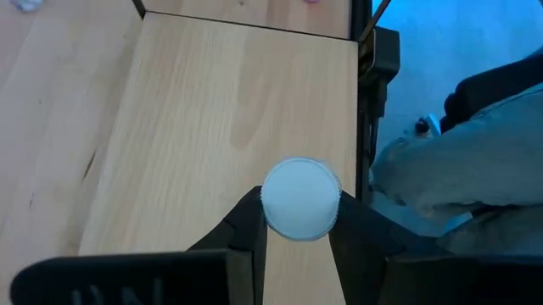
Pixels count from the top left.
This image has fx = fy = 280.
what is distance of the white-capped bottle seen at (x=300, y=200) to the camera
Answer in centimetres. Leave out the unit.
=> 9.2
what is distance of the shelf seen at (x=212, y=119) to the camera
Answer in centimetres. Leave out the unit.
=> 22.6
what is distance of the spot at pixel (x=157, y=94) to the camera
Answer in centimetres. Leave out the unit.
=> 22.7
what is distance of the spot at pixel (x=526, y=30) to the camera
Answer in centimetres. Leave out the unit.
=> 137.9
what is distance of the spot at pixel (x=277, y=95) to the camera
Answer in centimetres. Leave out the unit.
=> 23.7
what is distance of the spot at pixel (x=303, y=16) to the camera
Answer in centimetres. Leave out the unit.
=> 31.8
